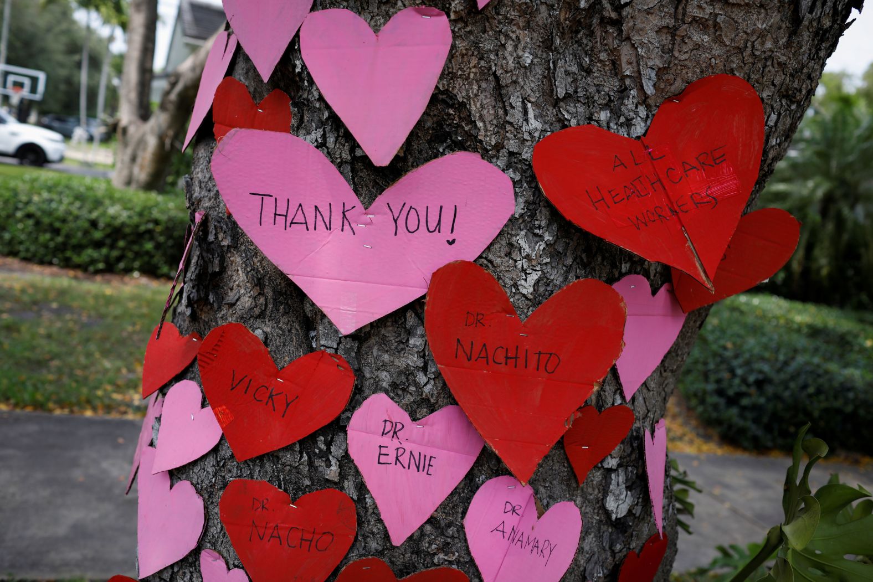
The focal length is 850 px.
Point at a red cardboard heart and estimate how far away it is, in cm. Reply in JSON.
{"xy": [662, 174], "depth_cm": 92.1}
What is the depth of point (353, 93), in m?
0.89
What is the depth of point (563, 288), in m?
0.92
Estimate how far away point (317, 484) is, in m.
0.95
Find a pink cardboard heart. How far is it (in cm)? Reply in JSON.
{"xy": [351, 231], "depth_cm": 90.4}
